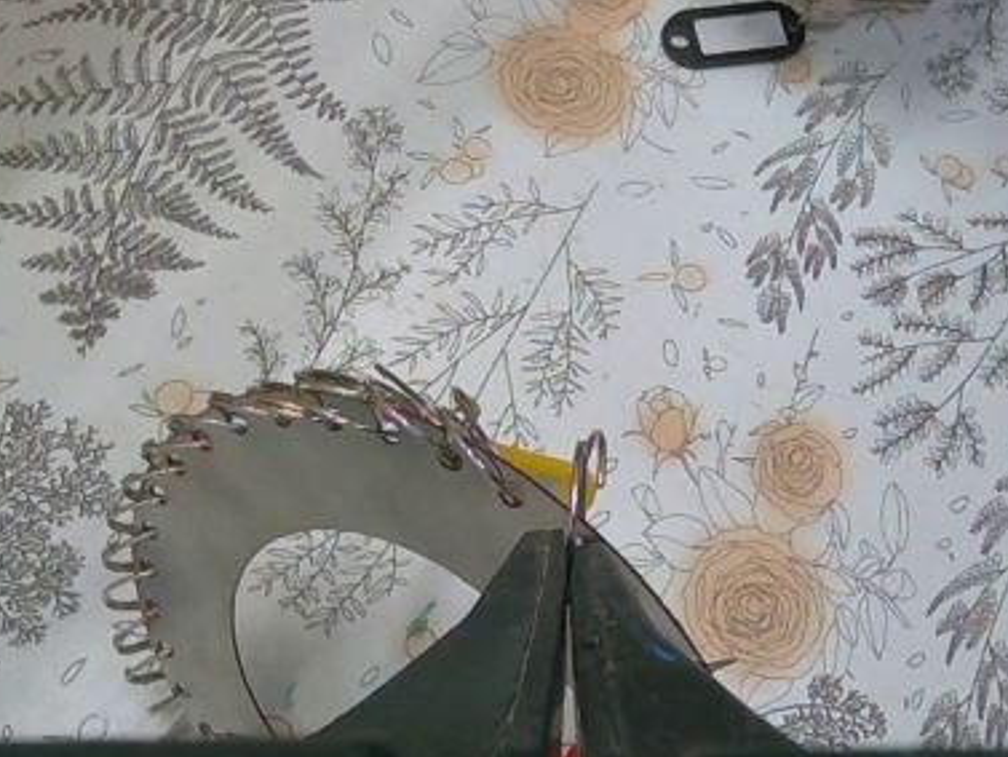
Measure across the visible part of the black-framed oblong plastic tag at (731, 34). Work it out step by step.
True span ≈ 4.9 cm
Endpoints: (661, 41), (802, 28)
Apparent span = √((802 - 661)² + (41 - 28)²) = 142 px
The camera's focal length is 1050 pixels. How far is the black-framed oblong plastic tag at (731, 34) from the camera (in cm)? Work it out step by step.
Depth = focal length × true span / apparent span = 1050 × 4.9 / 142 = 36.2 cm
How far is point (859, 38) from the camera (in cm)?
35.3
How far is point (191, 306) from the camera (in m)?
0.288
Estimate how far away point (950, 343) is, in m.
0.316
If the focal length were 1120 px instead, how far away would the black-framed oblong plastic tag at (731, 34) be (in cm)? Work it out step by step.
Depth = focal length × true span / apparent span = 1120 × 4.9 / 142 = 38.6 cm
